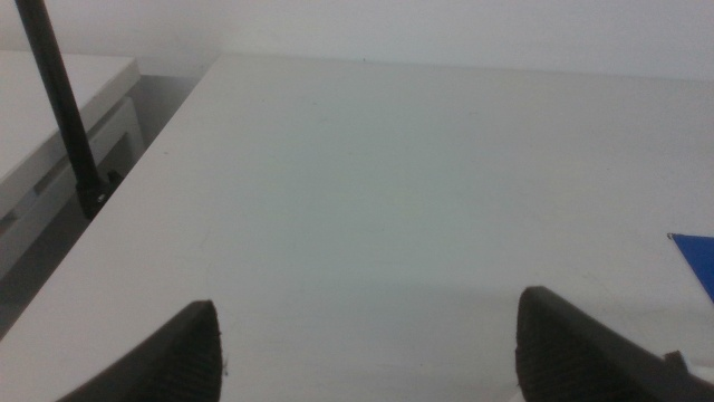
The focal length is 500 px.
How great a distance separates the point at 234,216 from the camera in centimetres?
36.0

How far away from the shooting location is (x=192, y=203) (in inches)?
14.55

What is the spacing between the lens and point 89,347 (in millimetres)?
266

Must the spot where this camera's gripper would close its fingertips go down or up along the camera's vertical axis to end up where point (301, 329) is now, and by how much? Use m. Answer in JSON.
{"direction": "down", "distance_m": 0.041}

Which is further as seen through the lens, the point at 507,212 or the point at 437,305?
the point at 507,212

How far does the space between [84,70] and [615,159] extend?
547mm

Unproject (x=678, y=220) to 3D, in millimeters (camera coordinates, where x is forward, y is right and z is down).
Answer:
(372, 232, 12)

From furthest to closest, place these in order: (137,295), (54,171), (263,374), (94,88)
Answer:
1. (94,88)
2. (54,171)
3. (137,295)
4. (263,374)

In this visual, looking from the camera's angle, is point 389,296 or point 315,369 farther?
point 389,296

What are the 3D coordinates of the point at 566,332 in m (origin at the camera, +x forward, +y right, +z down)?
(0.094, 0.038, 0.024)

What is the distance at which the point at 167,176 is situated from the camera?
0.398m

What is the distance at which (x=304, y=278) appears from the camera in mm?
311

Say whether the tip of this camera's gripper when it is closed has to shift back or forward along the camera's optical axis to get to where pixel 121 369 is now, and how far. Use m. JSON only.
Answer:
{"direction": "back", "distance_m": 0.035}

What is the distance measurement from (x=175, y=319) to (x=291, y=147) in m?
0.348

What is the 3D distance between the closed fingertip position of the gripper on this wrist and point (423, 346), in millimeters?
164

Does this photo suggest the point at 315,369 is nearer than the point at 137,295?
Yes

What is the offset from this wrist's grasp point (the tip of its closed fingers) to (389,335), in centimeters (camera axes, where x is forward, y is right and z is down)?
(15.9, 1.1, 4.4)

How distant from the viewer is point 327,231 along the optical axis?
0.349m

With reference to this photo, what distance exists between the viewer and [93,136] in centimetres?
50.8

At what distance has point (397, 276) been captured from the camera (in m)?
0.316

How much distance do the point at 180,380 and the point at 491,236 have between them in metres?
0.287

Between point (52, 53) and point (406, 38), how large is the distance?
362 mm

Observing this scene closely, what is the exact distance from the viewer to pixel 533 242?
34.7cm

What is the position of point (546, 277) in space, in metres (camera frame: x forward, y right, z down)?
(0.319, 0.116, 0.047)

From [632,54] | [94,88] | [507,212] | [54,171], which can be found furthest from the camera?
[632,54]

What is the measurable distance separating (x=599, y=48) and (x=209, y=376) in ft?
2.026

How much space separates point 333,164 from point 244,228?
0.342 ft
